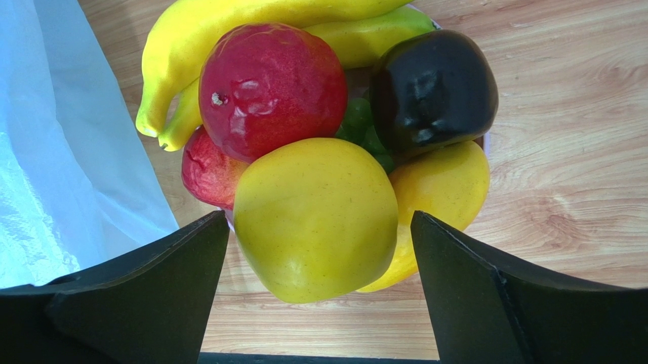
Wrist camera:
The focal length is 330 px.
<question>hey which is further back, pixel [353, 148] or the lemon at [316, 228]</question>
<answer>That's pixel [353, 148].</answer>
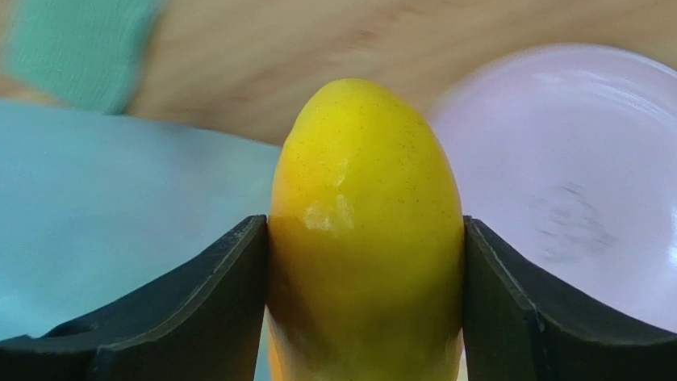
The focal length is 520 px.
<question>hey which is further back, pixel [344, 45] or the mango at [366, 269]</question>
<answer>That's pixel [344, 45].</answer>
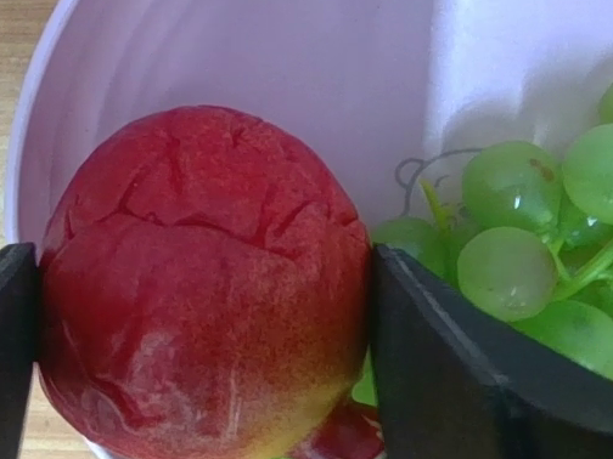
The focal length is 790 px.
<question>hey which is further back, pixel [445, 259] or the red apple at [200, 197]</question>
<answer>That's pixel [445, 259].</answer>
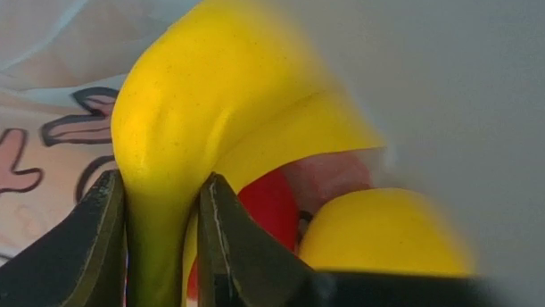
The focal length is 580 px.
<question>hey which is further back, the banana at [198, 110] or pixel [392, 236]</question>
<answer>That's pixel [392, 236].</answer>
